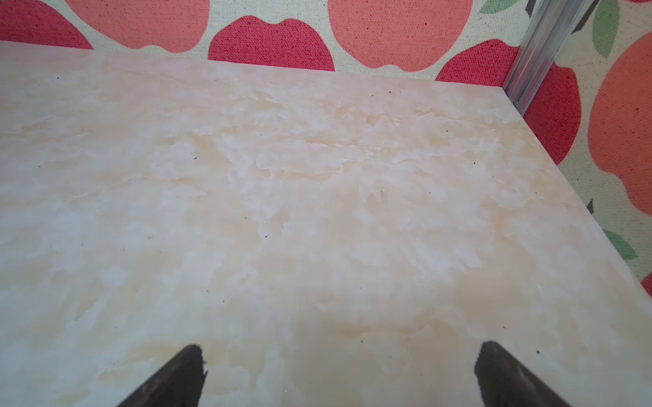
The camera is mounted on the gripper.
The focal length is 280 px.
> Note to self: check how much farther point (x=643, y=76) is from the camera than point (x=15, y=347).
3.7 inches
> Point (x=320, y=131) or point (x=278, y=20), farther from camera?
Point (x=278, y=20)
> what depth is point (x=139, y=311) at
6.9 inches
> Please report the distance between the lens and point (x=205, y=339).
6.6 inches
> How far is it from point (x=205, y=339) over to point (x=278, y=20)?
14.6 inches
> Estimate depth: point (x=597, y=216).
11.8 inches
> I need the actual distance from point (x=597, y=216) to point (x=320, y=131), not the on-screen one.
12.5 inches
